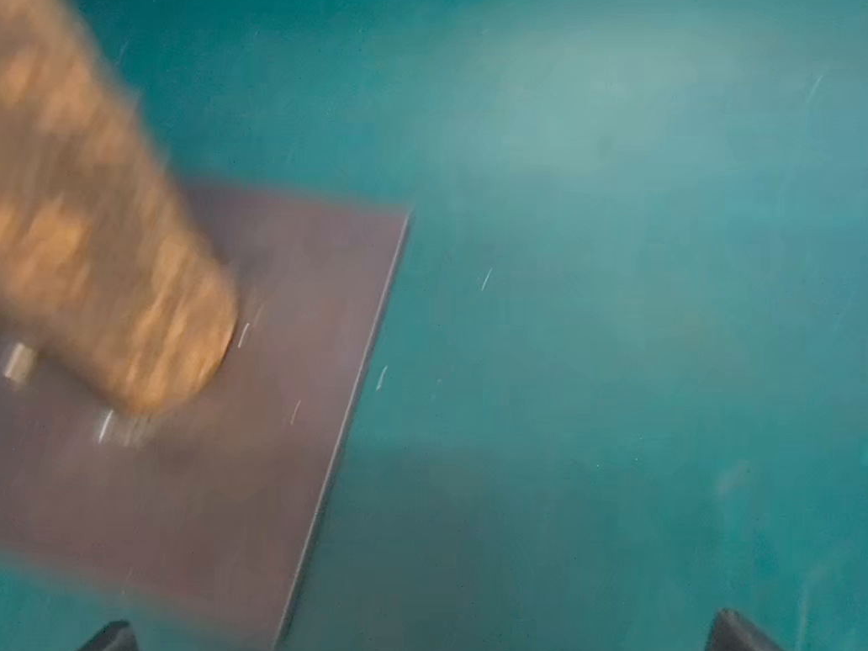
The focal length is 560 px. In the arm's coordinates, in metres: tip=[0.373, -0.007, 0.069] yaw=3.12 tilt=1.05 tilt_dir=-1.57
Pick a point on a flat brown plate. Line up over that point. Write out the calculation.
Flat brown plate: pixel (145, 501)
Spot straight below the gripper: (431, 634)
Error right in the image ≈ -0.084 m
Error up in the image ≈ 0.032 m
Image right, in the arm's axes = (cos(yaw), sin(yaw)) = (cos(3.12), sin(3.12)) = (-1.000, 0.022)
Image up, in the arm's axes = (-sin(yaw), cos(yaw)) = (-0.022, -1.000)
Move = error right × image right + error up × image up = -0.084 × (-1.000, 0.022) + 0.032 × (-0.022, -1.000) = (0.083, -0.034) m
Goal = tip + move = (0.373, -0.007) + (0.083, -0.034) = (0.456, -0.041) m
Length of the move = √(0.083² + (-0.034)²) = 0.090 m
Lined up before moving (within 0.02 m)? 0.090 ≥ 0.02, so no
